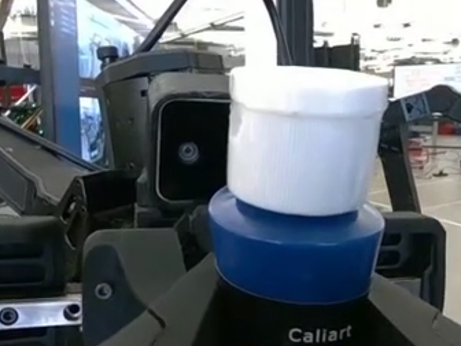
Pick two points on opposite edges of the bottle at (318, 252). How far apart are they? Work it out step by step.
Actual size ≈ 2.8 cm
Opposite edges: (215, 251), (377, 254)
Size in pixels = √((377 - 215)² + (254 - 251)²) = 162 px
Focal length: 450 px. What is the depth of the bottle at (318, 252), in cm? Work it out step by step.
Distance = focal length · actual size / size in pixels = 450 · 2.8 / 162 = 7.8 cm
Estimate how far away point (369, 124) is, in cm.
7.1
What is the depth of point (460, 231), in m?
3.706
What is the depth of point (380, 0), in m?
5.137
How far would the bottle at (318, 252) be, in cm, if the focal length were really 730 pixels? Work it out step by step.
Distance = focal length · actual size / size in pixels = 730 · 2.8 / 162 = 12.6 cm
